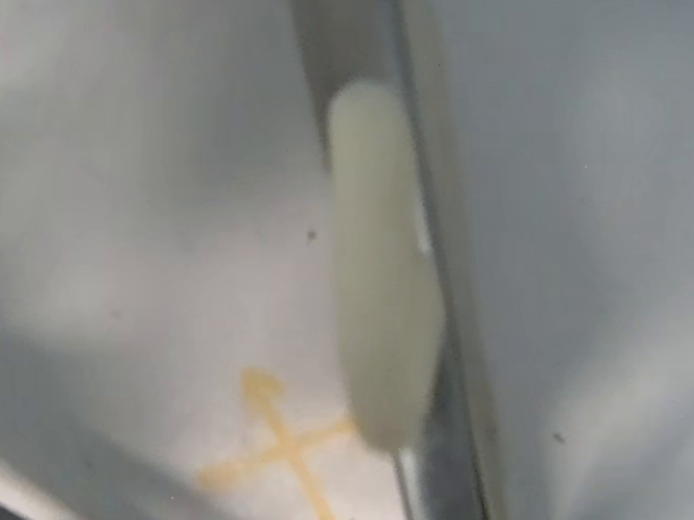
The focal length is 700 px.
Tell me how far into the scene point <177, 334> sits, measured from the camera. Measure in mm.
84 mm

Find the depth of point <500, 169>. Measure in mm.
78 mm

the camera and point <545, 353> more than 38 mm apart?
Yes

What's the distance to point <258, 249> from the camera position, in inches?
3 in

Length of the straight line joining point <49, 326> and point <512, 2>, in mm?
63 mm

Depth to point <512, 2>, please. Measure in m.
0.07 m

